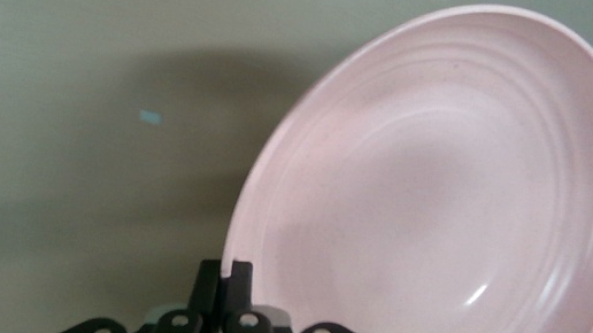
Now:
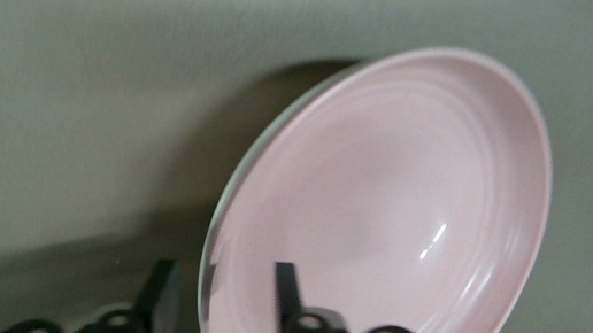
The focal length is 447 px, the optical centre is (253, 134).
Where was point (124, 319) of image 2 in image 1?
on the gripper
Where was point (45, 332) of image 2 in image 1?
on the gripper
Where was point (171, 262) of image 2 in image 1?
on the gripper
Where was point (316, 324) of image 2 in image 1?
on the gripper
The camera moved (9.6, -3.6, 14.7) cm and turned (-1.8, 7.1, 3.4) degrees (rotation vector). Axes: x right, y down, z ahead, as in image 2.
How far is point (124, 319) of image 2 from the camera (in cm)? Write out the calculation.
Same point in image 1: it moves with the camera, so can't triangulate
Estimated depth: about 12.0 cm
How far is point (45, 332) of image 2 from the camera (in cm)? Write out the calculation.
Same point in image 1: it moves with the camera, so can't triangulate
Estimated depth: about 11.2 cm
